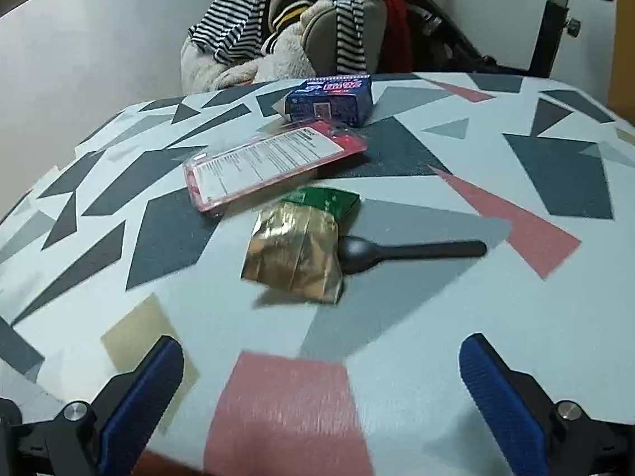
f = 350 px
Q1. Based on this photo, what's the distance between the black plastic spoon at (x=357, y=255) and the blue carton at (x=342, y=98), in metres?
A1. ~0.216m.

Q2. I'm curious how wide the gold foil wrapper at (x=292, y=250) is. Give it in metres.
A2. ~0.051m.

Q3. Say the depth of the gold foil wrapper at (x=292, y=250). Give it in metres.
A3. ~0.192m.

